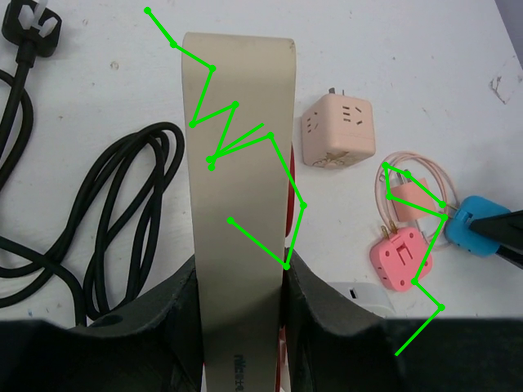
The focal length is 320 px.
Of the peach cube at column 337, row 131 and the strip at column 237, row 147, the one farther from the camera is the peach cube.
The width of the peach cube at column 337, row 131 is 0.074 m.
